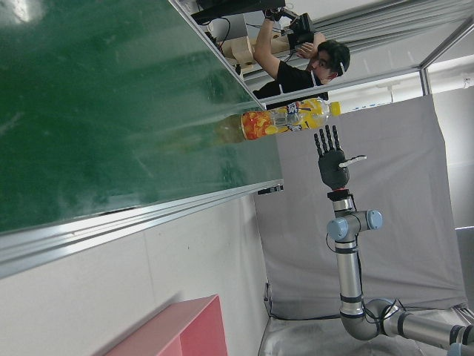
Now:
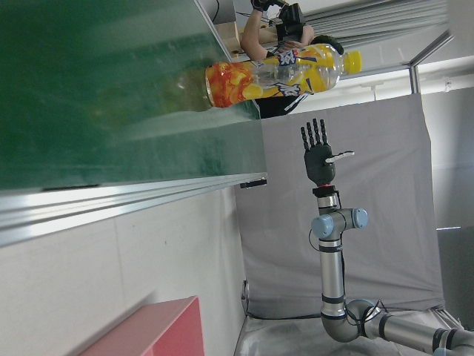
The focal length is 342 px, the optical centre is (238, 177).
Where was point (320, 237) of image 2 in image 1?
[336, 239]
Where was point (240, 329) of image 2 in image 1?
[264, 329]
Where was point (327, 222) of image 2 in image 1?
[342, 224]
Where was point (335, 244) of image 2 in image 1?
[350, 245]
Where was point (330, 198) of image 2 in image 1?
[345, 201]
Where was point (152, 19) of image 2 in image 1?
[169, 71]
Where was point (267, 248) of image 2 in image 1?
[287, 251]
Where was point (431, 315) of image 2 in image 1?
[453, 313]
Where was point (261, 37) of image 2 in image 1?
[273, 47]
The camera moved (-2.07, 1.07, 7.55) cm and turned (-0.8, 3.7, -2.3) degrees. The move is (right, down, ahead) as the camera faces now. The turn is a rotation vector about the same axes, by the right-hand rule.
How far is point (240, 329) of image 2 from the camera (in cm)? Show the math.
Same point in image 1: (264, 329)
Lens distortion: small
Without the rotation = (264, 329) rotated by (0.8, -3.7, 2.3) degrees = (236, 323)
Shift in y = 323 - 329 = -6 px, too small to triangulate
Estimated depth ≈ 145.7 cm
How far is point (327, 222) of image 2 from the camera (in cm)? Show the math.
Same point in image 1: (342, 224)
Lens distortion: small
Without the rotation = (342, 224) rotated by (0.8, -3.7, 2.3) degrees = (316, 222)
Shift in x = 316 - 327 = -11 px
Pixels from centre = 316 - 238 = 78 px
Depth = (focal length * move right - pixels from centre * move ahead) / shift = (342 * (-2.07) - 78 * 7.55) / (-11) = (-707.94 - 588.9) / (-11) = -1296.84 / (-11) = 117.9 cm
